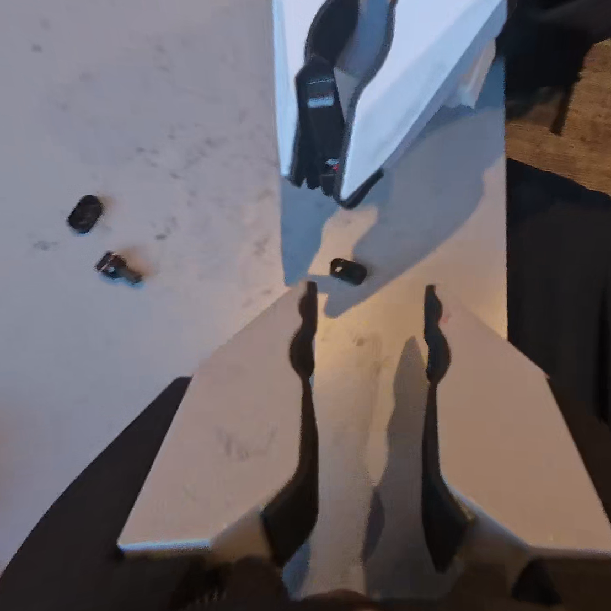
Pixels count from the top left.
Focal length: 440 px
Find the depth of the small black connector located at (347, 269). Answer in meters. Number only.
0.179
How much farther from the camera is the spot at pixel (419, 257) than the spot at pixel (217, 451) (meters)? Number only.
0.109
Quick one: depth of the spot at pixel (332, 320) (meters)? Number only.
0.179
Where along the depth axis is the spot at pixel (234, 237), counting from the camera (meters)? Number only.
0.190
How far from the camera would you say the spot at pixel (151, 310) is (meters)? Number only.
0.180
